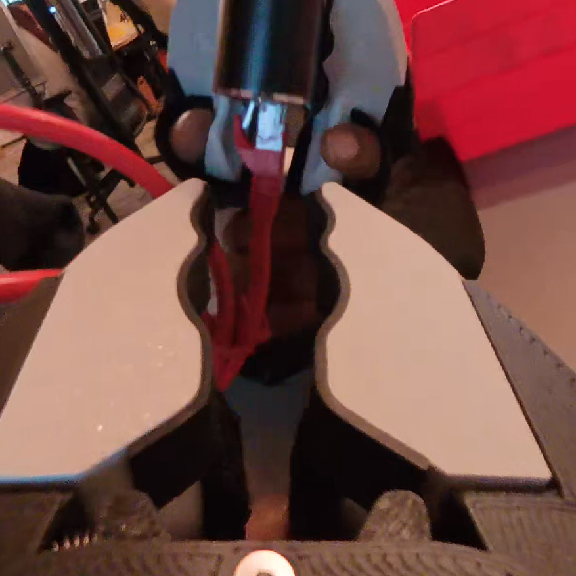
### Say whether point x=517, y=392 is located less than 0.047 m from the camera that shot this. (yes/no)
No.

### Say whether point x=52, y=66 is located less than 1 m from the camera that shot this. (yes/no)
No.

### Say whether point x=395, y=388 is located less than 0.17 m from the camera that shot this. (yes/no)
Yes.

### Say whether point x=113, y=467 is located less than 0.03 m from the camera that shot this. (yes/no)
No.

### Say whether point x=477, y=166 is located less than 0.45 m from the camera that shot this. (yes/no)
Yes.

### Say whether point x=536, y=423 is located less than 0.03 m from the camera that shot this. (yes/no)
No.

